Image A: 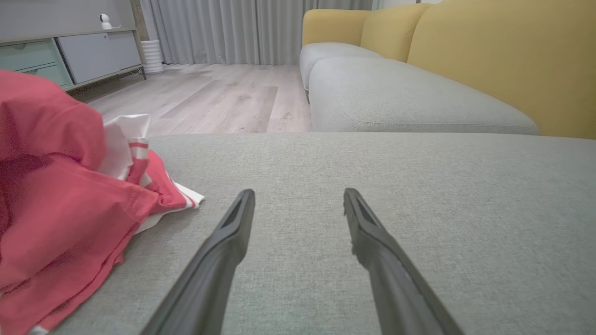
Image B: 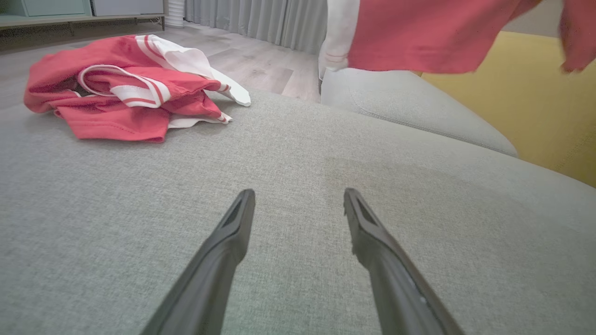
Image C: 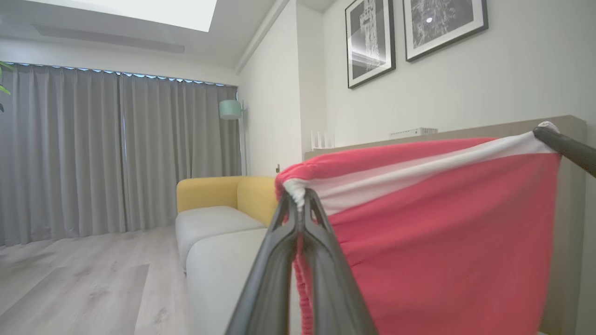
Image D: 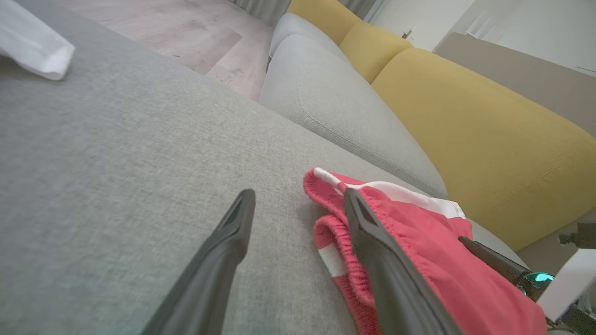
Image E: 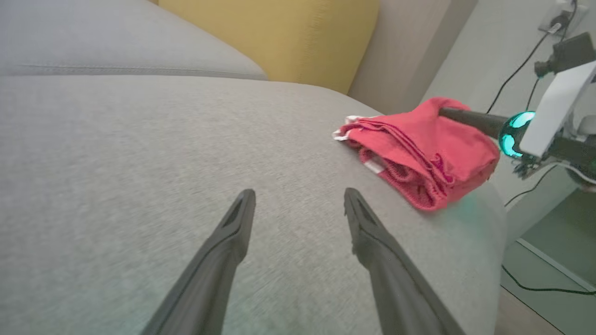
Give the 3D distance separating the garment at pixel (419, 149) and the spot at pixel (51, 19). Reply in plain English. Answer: Somewhere around 0.718 metres.
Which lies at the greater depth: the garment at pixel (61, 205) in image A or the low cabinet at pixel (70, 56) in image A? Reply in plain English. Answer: the low cabinet
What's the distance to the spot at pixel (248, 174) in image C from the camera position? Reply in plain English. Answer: Close to 3.285 metres.
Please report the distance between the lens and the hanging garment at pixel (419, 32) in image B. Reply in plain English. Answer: Its depth is about 0.188 metres.
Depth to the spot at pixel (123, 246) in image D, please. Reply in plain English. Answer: I'd estimate 0.094 metres.
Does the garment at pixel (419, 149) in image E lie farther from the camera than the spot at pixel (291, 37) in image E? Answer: no
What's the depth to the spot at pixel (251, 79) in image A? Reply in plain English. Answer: About 2.485 metres from the camera.
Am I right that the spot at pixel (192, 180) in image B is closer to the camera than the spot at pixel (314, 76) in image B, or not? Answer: yes
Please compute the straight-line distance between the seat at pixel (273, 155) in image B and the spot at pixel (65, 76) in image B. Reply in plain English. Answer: It comes to 0.223 metres.
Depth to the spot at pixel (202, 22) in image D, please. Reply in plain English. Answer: The camera is 1.599 metres from the spot at pixel (202, 22) in image D.
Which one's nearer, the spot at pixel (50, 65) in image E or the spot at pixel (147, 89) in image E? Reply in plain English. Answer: The closer one is the spot at pixel (147, 89) in image E.
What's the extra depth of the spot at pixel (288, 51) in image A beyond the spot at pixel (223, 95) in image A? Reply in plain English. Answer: The gap is 1.348 metres.
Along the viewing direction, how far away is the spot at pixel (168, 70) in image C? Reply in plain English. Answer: It's roughly 3.125 metres from the lens.
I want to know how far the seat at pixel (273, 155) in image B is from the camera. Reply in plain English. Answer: 0.238 metres from the camera.
